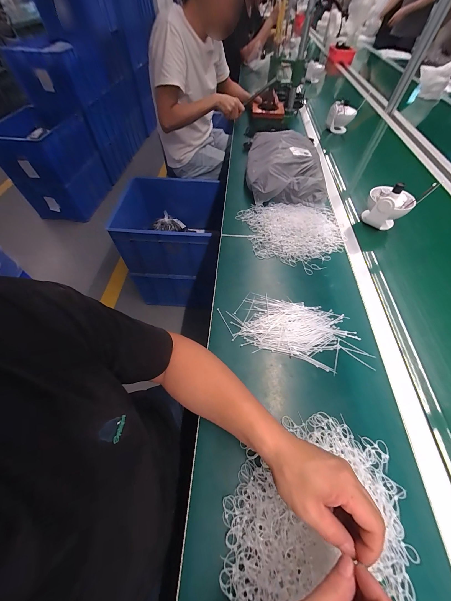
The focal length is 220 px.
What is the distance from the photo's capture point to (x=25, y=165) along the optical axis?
134.5 centimetres

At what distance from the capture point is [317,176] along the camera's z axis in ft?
2.312

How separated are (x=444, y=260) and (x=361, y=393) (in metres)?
0.481

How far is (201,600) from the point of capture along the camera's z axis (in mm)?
263

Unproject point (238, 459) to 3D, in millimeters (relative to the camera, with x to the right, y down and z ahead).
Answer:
(20, 246, 337)

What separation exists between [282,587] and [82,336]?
36.4 cm

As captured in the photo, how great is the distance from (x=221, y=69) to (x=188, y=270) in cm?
108.4

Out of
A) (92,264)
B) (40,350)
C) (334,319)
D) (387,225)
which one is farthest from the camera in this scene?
(92,264)

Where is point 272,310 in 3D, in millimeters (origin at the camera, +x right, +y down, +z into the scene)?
(105, 21, 487)

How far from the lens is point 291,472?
0.242m

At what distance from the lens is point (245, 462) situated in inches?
13.17

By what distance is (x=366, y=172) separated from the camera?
4.668 ft

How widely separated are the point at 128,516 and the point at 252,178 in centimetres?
81.7

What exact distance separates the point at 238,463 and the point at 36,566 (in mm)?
239

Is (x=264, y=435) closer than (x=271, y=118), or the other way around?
(x=264, y=435)

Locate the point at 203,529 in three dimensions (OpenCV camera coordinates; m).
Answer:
(-0.029, 0.310, 0.296)

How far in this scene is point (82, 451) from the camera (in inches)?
8.19

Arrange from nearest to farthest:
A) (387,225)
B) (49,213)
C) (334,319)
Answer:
(334,319)
(387,225)
(49,213)

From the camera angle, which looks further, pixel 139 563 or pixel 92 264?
pixel 92 264

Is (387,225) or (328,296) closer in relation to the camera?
(328,296)

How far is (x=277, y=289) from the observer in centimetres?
52.0

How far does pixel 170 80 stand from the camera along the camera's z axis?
82.1cm

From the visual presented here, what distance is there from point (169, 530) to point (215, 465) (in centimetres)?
14.1
